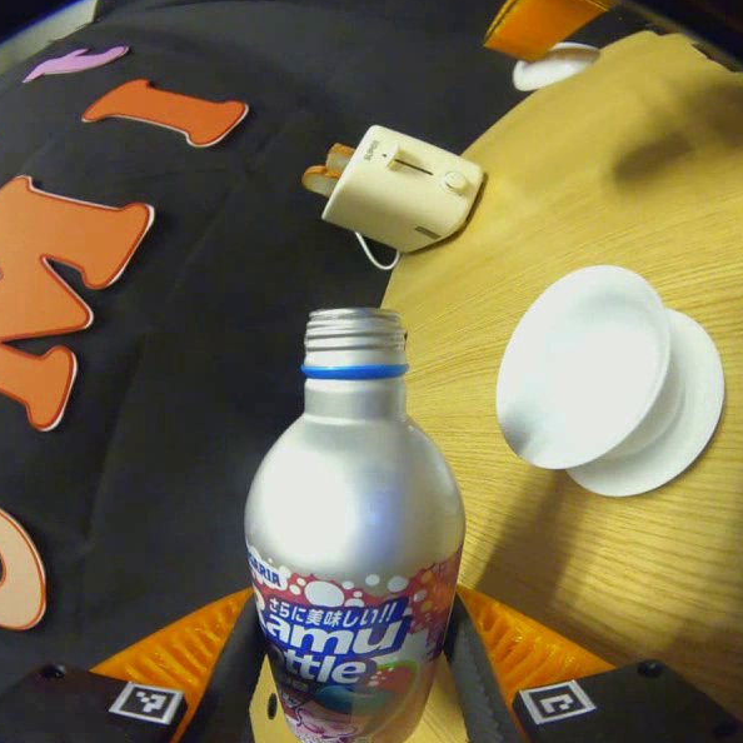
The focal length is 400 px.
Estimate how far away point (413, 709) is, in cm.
10.9
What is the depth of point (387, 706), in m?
0.099
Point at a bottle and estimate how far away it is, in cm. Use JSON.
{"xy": [353, 505], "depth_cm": 8.8}
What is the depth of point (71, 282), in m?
0.431
